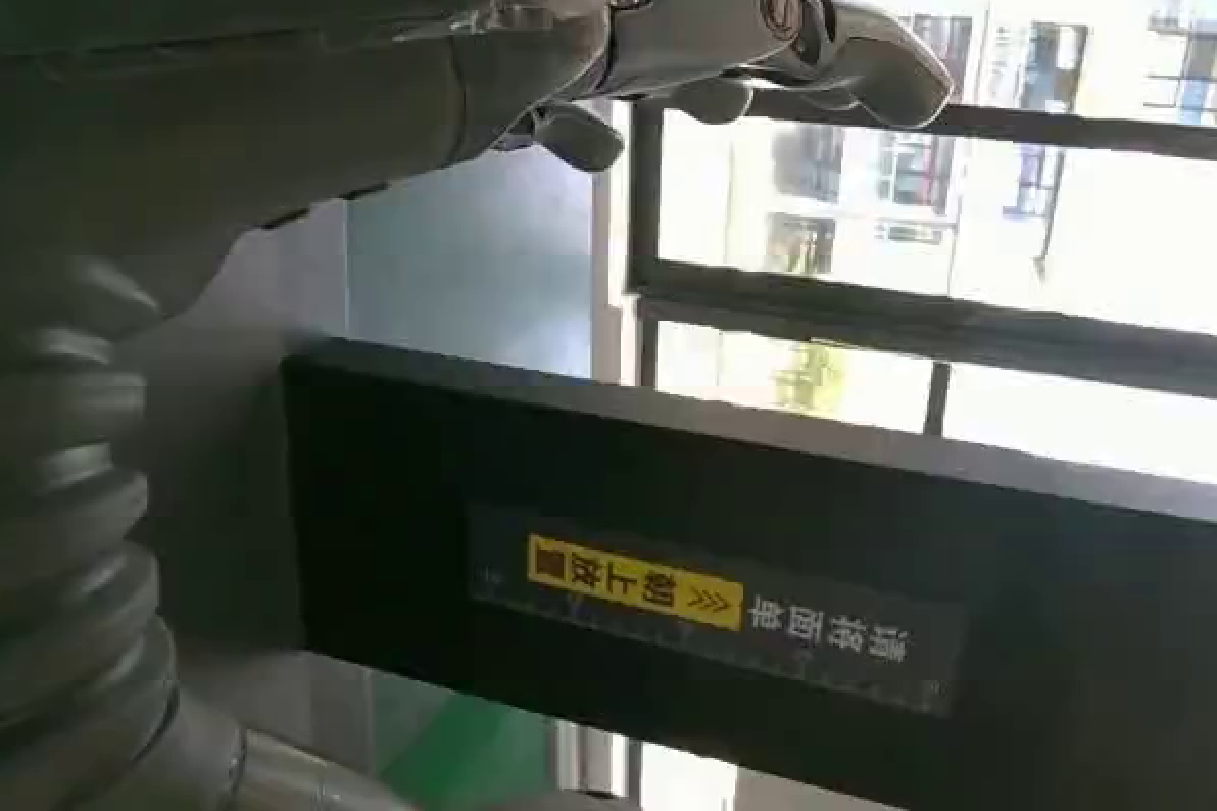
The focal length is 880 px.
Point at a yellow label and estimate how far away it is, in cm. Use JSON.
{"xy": [656, 587], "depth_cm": 33.4}
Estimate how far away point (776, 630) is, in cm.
32.1
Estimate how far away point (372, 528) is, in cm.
36.9
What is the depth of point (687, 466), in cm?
32.2
